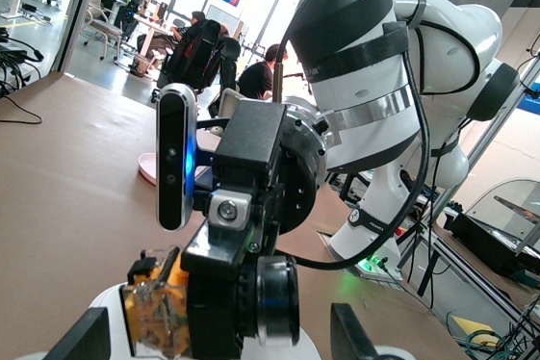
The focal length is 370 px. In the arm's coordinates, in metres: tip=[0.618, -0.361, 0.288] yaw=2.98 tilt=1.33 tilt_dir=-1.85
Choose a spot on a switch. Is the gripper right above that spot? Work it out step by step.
Switch: pixel (158, 316)
Where the gripper would land: (198, 354)
Offset right in the image: about -0.024 m
Offset up in the image: about 0.008 m
Image right, in the arm's axes = (cos(yaw), sin(yaw)) = (cos(2.98), sin(2.98)) = (-0.987, 0.161)
Image up, in the arm's axes = (-sin(yaw), cos(yaw)) = (-0.161, -0.987)
Move = offset right * image right + offset up * image up = -0.024 * (-0.987, 0.161) + 0.008 * (-0.161, -0.987) = (0.022, -0.012) m
New position = tip + move = (0.618, -0.361) + (0.022, -0.012) = (0.640, -0.373) m
Distance to move = sqrt(0.022^2 + (-0.012)^2) = 0.025 m
Lined up (within 0.02 m)? 0.025 >= 0.02, so no
